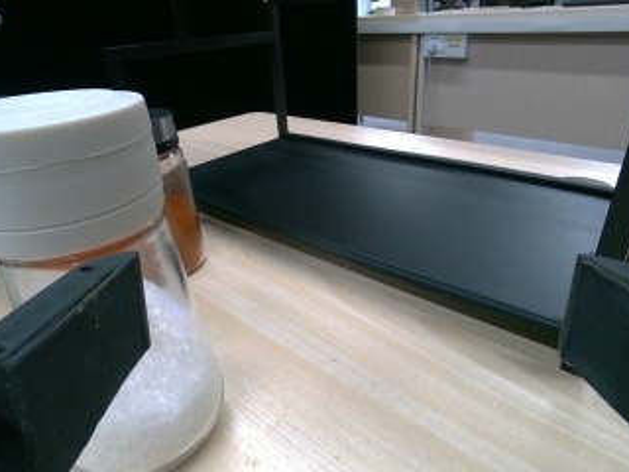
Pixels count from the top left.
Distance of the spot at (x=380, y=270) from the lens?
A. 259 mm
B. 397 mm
A. 259 mm
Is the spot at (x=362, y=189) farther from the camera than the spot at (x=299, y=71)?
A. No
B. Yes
A. No
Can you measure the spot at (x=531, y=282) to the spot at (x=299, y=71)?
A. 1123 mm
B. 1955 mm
A. 1123 mm
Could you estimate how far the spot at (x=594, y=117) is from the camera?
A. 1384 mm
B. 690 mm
A. 1384 mm
